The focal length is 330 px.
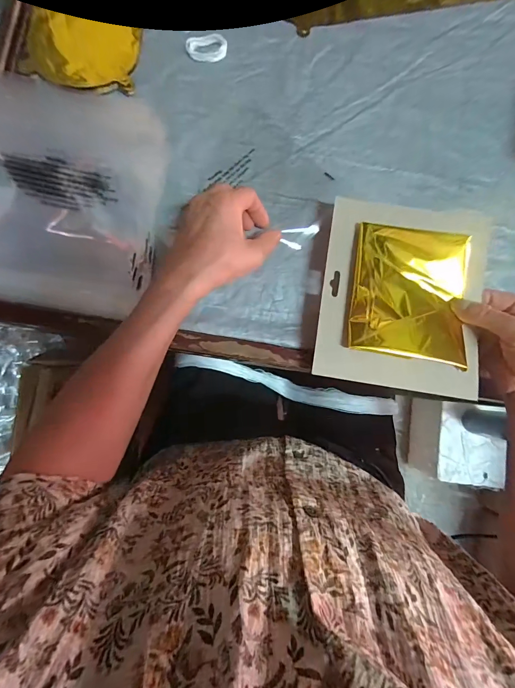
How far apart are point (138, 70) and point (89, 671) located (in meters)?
0.54

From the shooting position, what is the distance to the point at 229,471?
29.6cm

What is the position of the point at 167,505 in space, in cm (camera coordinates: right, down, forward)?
(-7.1, 12.7, 26.3)

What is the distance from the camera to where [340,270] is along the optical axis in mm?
352

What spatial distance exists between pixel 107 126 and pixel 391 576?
0.51 metres

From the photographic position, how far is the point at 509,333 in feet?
1.01

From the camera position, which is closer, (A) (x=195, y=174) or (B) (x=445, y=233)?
(B) (x=445, y=233)

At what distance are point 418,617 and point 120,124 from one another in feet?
1.73

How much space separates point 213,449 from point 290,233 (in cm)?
26.1

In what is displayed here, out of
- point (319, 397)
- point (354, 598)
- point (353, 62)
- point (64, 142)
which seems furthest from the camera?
point (319, 397)

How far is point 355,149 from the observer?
1.325ft

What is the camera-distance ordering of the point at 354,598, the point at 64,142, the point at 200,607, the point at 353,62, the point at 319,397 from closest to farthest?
the point at 200,607 → the point at 354,598 → the point at 64,142 → the point at 353,62 → the point at 319,397

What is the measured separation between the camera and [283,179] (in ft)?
1.31

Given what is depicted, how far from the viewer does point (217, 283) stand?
0.31 m

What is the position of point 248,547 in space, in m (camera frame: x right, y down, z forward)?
(-0.006, 0.128, 0.210)

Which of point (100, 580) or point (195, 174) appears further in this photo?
point (195, 174)

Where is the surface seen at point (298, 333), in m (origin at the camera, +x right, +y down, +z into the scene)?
(0.045, -0.011, 0.366)

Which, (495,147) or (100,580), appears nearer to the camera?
(100,580)

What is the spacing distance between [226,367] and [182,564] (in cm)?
37.0

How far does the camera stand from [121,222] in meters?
0.37

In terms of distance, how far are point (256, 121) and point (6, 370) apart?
1.00 meters

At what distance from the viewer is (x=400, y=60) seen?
419 millimetres

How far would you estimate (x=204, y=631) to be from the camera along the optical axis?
0.17 metres
